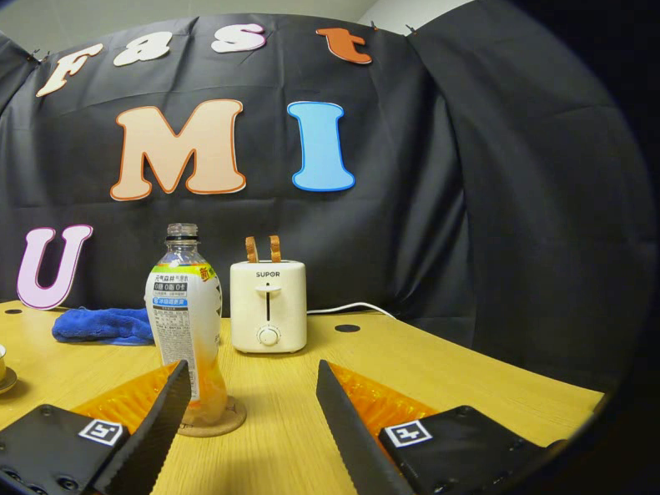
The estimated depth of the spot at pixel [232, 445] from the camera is 161 mm.
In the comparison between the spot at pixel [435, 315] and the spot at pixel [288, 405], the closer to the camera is the spot at pixel [288, 405].
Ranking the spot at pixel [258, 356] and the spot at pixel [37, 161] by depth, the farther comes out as the spot at pixel [37, 161].
